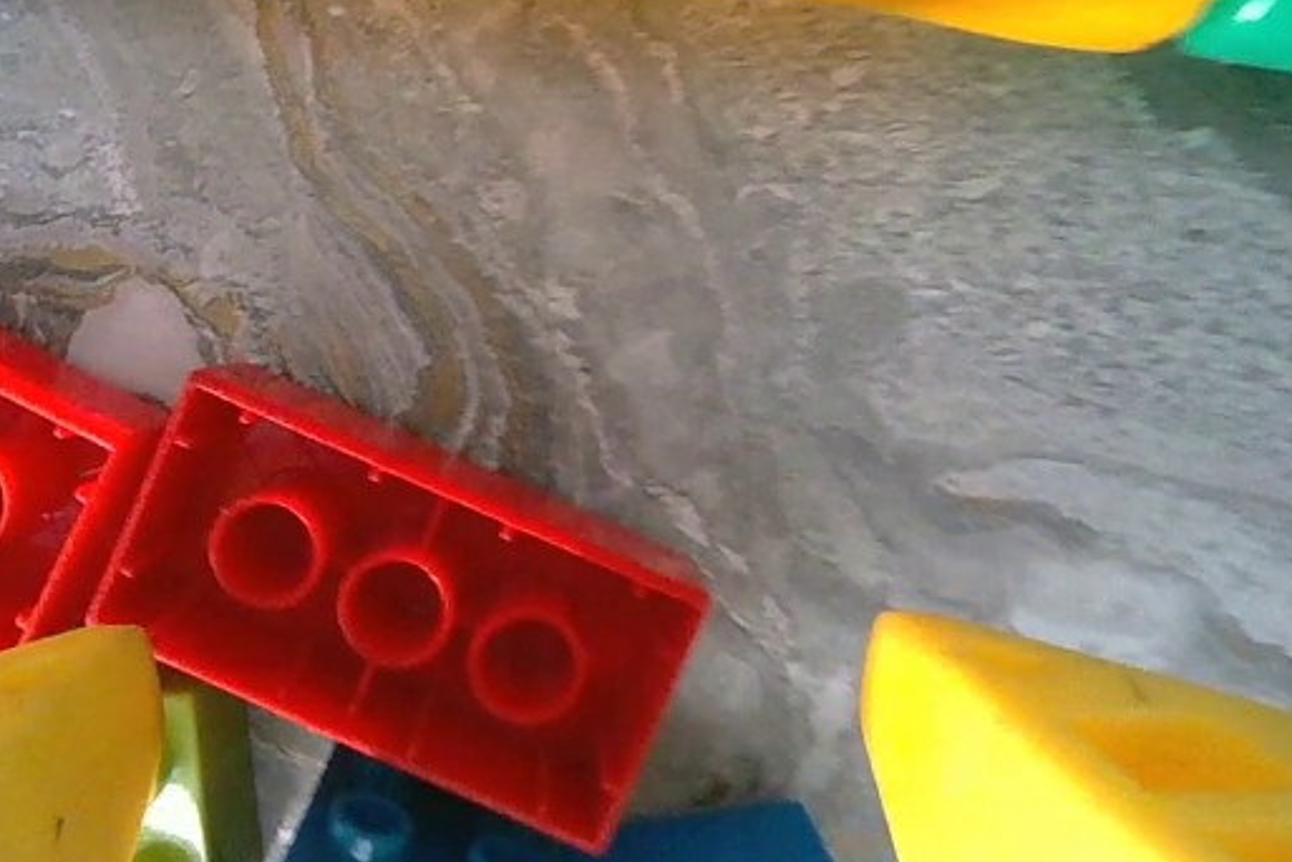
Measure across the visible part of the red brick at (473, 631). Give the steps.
Real span ≈ 6.3 cm
Edge pixels: (149, 490), (661, 714)
Apparent span = √((661 - 149)² + (714 - 490)²) = 559 px
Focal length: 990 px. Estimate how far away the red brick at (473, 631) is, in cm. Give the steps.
Depth = focal length · real span / apparent span = 990 · 6.3 / 559 = 11.2 cm
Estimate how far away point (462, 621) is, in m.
0.114
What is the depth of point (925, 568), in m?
0.131
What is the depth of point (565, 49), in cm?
13.2
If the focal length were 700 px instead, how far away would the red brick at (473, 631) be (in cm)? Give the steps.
Depth = focal length · real span / apparent span = 700 · 6.3 / 559 = 7.9 cm
